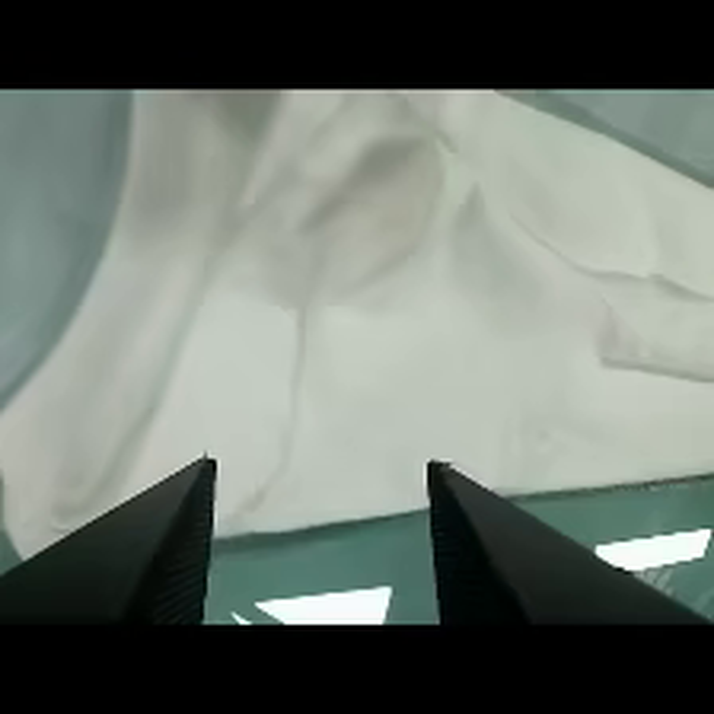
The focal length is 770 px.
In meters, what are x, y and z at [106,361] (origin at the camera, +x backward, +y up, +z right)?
(-0.241, 0.002, -0.071)

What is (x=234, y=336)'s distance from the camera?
0.877 ft

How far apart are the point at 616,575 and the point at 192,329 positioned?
20.0 centimetres

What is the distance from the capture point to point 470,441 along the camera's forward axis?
0.367 meters

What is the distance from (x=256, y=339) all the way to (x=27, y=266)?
84 mm

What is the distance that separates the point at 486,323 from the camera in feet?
1.130

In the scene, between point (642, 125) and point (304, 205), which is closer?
point (304, 205)

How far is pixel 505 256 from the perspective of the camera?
0.339 meters

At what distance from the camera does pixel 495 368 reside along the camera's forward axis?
1.179ft

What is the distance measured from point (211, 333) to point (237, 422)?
1.47 inches

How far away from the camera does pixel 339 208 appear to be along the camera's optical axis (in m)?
0.278

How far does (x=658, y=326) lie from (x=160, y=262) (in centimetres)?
30.4

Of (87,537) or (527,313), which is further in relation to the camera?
(527,313)

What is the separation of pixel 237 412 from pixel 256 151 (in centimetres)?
9.2

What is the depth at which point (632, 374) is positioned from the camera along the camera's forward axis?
1.414 feet

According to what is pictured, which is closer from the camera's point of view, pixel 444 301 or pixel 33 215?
pixel 33 215

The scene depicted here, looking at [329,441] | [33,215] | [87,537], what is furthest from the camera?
[329,441]

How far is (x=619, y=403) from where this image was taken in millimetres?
434

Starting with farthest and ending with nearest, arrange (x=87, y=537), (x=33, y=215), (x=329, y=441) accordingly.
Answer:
(x=329, y=441), (x=33, y=215), (x=87, y=537)

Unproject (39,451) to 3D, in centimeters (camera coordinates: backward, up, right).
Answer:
(-23.6, -2.5, -9.0)

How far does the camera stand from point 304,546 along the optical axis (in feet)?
1.046

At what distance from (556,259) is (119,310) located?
0.699 feet

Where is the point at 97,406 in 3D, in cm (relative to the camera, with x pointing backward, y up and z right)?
(-24.4, -1.2, -7.5)
